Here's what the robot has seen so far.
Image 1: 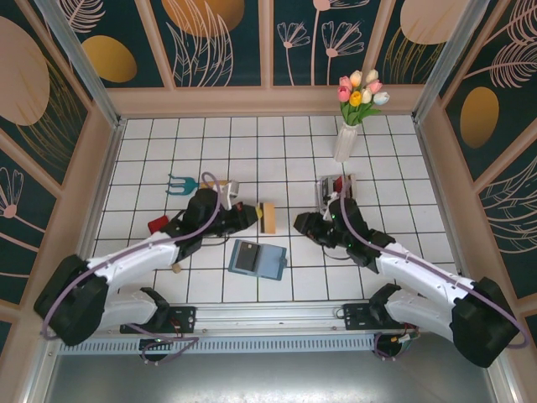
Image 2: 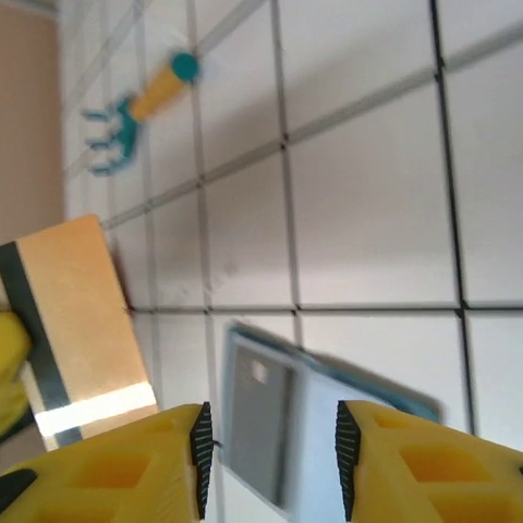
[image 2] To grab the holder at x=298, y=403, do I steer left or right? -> The answer is right.
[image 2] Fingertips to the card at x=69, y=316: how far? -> Around 0.086m, I'd say.
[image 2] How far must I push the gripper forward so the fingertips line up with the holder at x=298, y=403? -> 0.116m or so.
